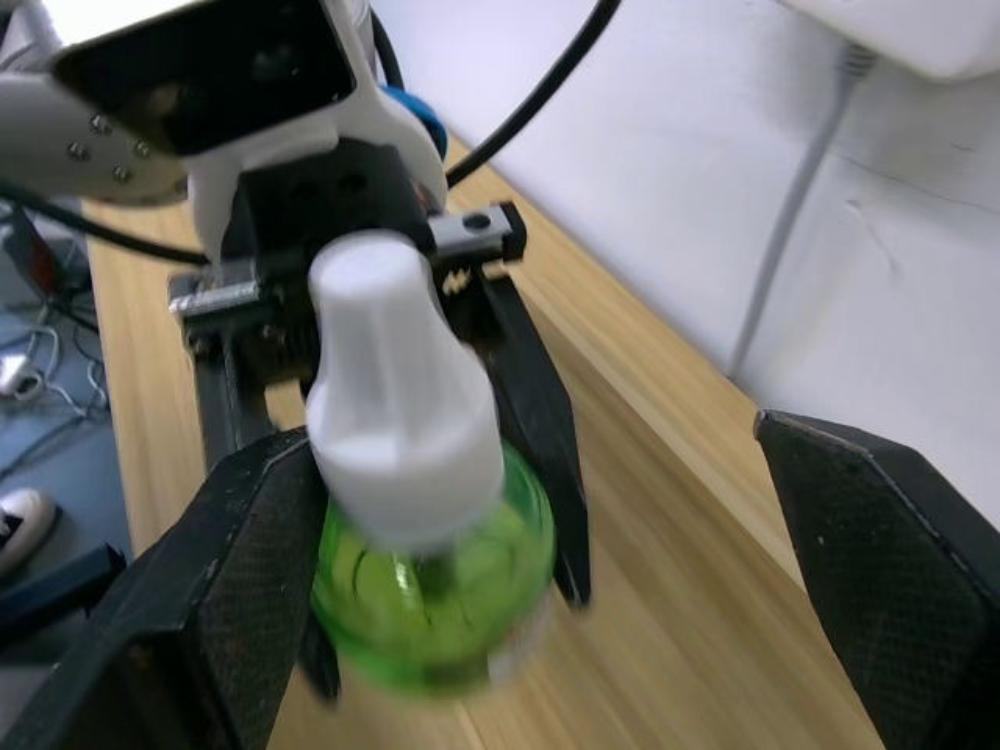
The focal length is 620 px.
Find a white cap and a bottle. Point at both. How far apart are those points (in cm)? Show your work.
White cap: at (400, 410), depth ≈ 7.9 cm
Bottle: at (439, 535), depth ≈ 9.0 cm
Offset in the image plane ≈ 2.0 cm
Depth offset = 9.0 - 7.9 = 1.1 cm
Distance = √(offset in the image plane² + depth offset²) = √(2.0² + 1.1²) = 2.3 cm
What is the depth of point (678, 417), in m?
0.298
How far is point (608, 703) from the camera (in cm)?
21.8
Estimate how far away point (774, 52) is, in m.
0.246
